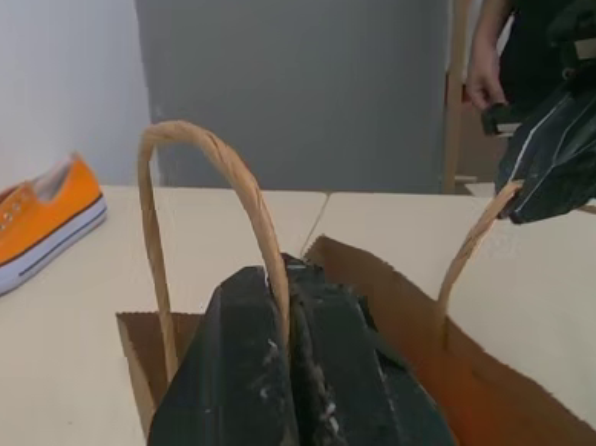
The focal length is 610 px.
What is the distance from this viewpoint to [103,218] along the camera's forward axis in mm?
739

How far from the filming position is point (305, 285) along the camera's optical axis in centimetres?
8.1

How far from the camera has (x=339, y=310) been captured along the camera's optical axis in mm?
76

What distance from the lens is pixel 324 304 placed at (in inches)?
3.01

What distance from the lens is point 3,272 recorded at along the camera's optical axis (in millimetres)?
591

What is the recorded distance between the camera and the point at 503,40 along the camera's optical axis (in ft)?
3.244

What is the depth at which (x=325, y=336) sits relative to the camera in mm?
70

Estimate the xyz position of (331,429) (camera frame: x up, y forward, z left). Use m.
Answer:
(-0.020, 0.060, -0.003)

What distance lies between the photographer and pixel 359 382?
65 mm

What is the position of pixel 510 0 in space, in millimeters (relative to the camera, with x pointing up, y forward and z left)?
(332, 955, -316)

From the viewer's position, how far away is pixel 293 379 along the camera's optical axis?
0.068 meters
